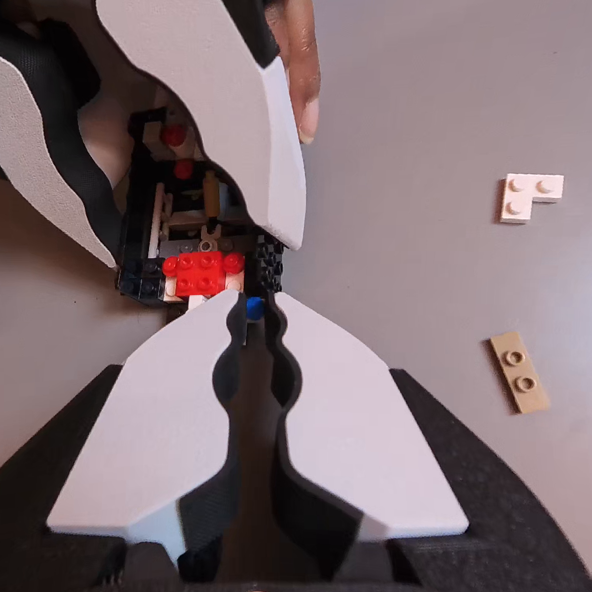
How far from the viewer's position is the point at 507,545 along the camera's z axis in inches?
2.44

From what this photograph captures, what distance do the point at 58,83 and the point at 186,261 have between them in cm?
6.3

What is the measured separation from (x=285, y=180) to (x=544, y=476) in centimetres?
11.2

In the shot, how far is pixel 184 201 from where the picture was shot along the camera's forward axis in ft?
0.55

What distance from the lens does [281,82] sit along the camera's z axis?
0.350ft

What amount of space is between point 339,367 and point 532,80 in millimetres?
134

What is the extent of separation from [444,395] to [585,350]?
0.137 ft

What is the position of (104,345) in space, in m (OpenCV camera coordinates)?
(-0.078, 0.020, 0.165)

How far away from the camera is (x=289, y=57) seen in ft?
0.42

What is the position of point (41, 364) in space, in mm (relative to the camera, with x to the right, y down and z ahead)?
(-108, 29, 168)

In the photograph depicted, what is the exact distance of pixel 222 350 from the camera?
9.8 cm

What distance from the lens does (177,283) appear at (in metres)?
0.15

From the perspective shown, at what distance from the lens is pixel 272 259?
0.14 m

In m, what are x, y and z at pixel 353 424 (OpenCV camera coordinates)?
(0.010, 0.025, 0.081)

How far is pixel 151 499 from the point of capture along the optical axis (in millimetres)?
63

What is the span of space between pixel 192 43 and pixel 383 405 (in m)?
0.09

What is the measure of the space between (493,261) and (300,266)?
64 millimetres

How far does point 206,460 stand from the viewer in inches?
2.78
